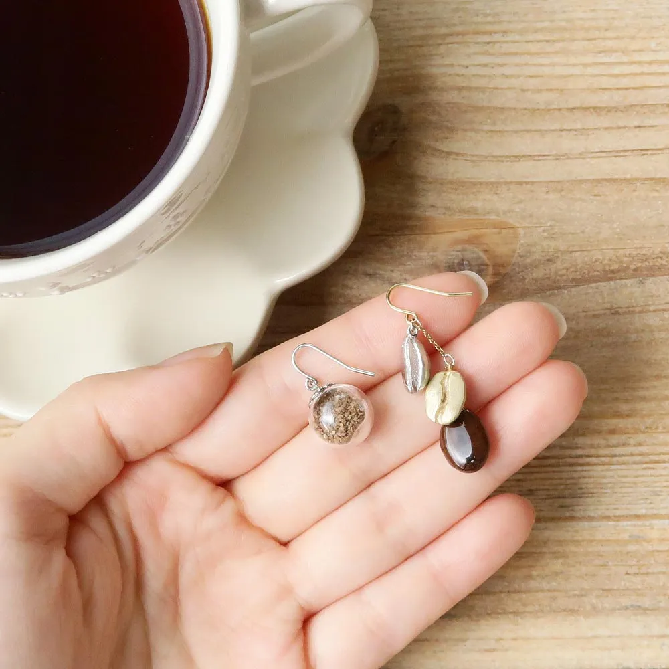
| estimated width of the silver coffee bean charm at column 415, row 364 | 6 mm |
| max dimension of the silver coffee bean charm at column 415, row 364 | 14 mm |
| the brown teardrop bead at column 465, row 443 width, estimated | 10 mm |
